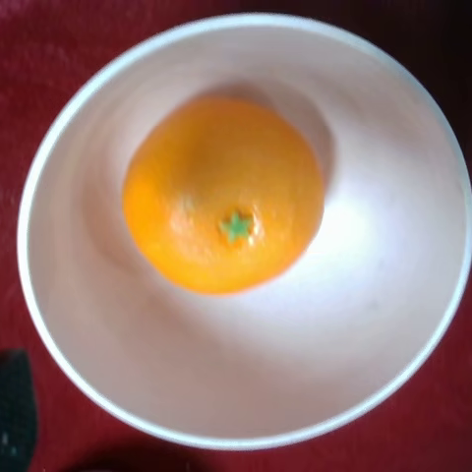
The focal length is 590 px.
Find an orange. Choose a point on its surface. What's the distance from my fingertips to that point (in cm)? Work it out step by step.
Where the fingertips would meet: pixel (259, 385), depth ~ 12.4 cm
Orange: pixel (223, 191), depth ~ 20.3 cm
Ahead = object depth - fingertip depth = 20.3 - 12.4 = 7.9 cm
Right of the fingertips ~ -1.0 cm
Down from the fingertips ~ -4.7 cm
Distance = sqrt(ahead**2 + right**2 + down**2) = sqrt(7.9**2 + (-1.0)**2 + (-4.7)**2) = 9.2 cm
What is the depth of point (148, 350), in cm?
23.6
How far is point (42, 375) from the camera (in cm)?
27.4
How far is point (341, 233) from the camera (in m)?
0.261
